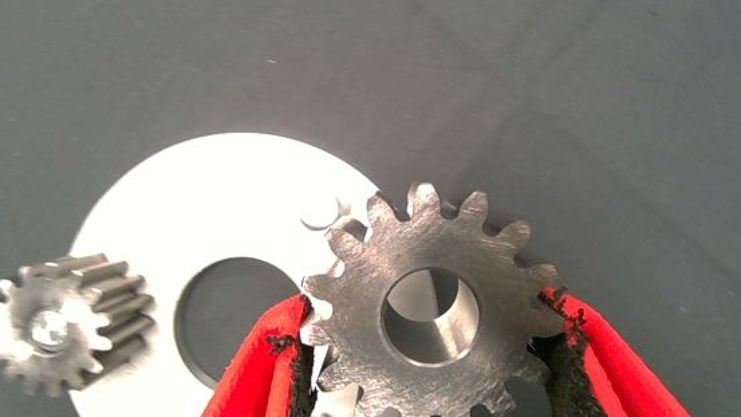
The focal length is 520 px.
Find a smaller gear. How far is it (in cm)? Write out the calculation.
Position in the image: (73, 321)
Edge pixels: (52, 260), (85, 385)
Span in the image = sqrt((85 - 52)**2 + (385 - 260)**2) = 129 px
Actual span ~ 4.0 cm
Depth = focal length * actual span / span in the image = 520 * 4.0 / 129 = 16.1 cm
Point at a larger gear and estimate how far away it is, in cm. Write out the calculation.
Position in the image: (448, 365)
Edge pixels: (347, 225), (510, 395)
Span in the image = sqrt((510 - 347)**2 + (395 - 225)**2) = 236 px
Actual span ~ 3.7 cm
Depth = focal length * actual span / span in the image = 520 * 3.7 / 236 = 8.2 cm
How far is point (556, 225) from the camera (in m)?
0.186
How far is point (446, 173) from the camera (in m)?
0.188
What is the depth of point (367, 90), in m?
0.190
